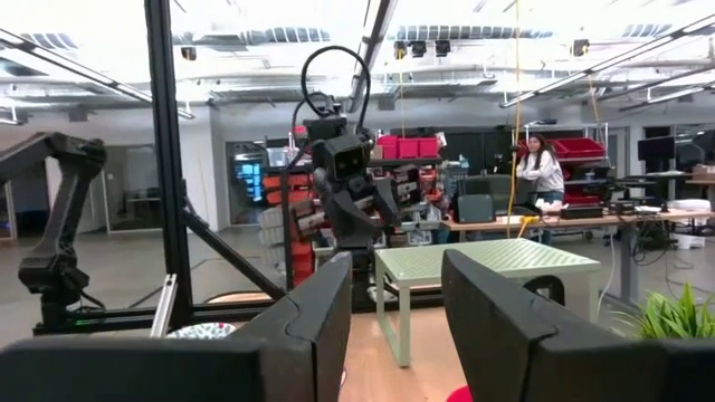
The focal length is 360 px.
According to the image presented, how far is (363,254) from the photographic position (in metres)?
0.726

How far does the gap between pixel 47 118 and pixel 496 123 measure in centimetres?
606.6

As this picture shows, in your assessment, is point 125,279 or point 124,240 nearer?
point 125,279

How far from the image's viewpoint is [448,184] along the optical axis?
9.052ft

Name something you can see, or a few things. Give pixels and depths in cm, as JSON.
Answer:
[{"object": "person", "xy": [542, 168], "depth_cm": 313.6}]

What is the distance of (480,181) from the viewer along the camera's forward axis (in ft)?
8.469

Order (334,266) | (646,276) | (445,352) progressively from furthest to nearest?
1. (646,276)
2. (445,352)
3. (334,266)

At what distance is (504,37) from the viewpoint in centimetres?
371.0

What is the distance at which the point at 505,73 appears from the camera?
186.69 inches

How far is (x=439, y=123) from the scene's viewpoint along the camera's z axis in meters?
4.833

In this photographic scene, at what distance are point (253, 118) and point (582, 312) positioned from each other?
491.6 cm

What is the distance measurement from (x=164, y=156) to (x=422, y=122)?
14.519ft

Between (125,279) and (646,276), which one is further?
(125,279)

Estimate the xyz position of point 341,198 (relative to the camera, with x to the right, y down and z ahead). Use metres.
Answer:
(-0.021, -0.006, 0.445)

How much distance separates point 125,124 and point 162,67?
16.586 ft

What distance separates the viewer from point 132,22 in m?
3.393

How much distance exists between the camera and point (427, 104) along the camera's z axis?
483.8 centimetres

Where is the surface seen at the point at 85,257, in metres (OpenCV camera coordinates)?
(-3.366, 0.665, 4.395)
